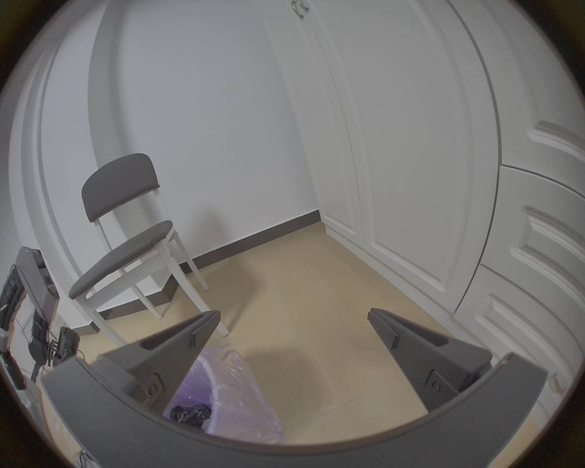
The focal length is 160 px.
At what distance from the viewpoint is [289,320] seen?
51.3cm

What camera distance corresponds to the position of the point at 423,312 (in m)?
0.371

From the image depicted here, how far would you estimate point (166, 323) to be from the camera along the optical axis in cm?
59.8

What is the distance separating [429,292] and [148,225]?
139.9 centimetres

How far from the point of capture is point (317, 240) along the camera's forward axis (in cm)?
94.2

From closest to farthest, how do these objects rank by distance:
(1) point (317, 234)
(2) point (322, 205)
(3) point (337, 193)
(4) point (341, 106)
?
1. (4) point (341, 106)
2. (3) point (337, 193)
3. (2) point (322, 205)
4. (1) point (317, 234)

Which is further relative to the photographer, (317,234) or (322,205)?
(317,234)

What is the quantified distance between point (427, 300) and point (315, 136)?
0.728 meters

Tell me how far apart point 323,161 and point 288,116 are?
49.2 cm

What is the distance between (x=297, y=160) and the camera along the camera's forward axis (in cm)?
96.7

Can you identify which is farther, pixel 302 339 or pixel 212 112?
pixel 212 112

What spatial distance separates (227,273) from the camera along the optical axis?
87.8cm

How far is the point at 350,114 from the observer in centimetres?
37.1

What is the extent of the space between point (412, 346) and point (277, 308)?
585mm

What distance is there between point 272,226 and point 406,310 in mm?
893

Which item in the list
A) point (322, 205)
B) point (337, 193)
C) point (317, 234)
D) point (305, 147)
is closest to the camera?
point (337, 193)

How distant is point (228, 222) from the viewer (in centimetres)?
98.2

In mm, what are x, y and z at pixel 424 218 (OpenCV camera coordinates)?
(305, -37, 294)

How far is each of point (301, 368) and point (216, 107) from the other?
126.6cm

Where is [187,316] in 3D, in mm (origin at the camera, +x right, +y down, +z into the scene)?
(-511, 395, 628)

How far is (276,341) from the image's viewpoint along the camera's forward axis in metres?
0.450

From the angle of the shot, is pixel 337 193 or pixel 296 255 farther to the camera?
pixel 296 255

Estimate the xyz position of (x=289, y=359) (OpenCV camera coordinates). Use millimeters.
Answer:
(-7, 362, 387)
